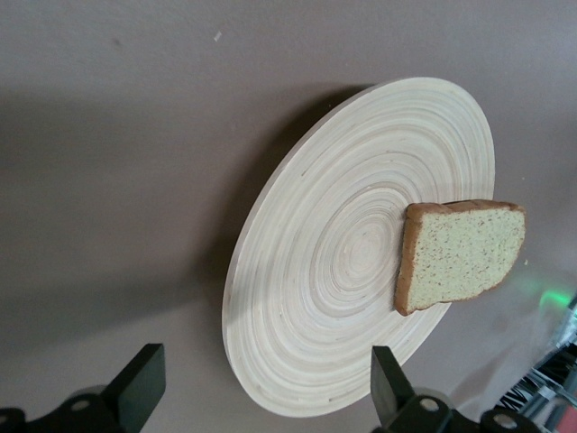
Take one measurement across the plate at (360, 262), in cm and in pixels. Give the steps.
True span ≈ 27.6 cm
Edge pixels: (286, 416), (420, 77)
Span in the image = sqrt((420 - 286)^2 + (416 - 77)^2) = 365 px
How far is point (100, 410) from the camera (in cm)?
10.1
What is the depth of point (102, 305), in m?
0.204
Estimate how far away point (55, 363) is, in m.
0.200
